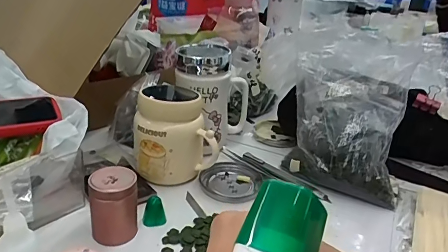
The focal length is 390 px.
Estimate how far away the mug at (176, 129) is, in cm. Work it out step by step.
Opposite edges: (172, 85), (172, 185)
Actual size ~ 12.6 cm
Size in pixels = 185 - 85 = 100 px
Depth = focal length * actual size / size in pixels = 390 * 12.6 / 100 = 49.1 cm
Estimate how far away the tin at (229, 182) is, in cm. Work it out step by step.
Opposite edges: (198, 179), (262, 179)
Actual size ~ 8.1 cm
Size in pixels = 262 - 198 = 64 px
Depth = focal length * actual size / size in pixels = 390 * 8.1 / 64 = 49.4 cm
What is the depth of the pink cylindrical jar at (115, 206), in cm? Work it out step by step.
Opposite edges: (111, 166), (115, 246)
Actual size ~ 7.9 cm
Size in pixels = sqrt((115 - 111)**2 + (246 - 166)**2) = 80 px
Depth = focal length * actual size / size in pixels = 390 * 7.9 / 80 = 38.5 cm
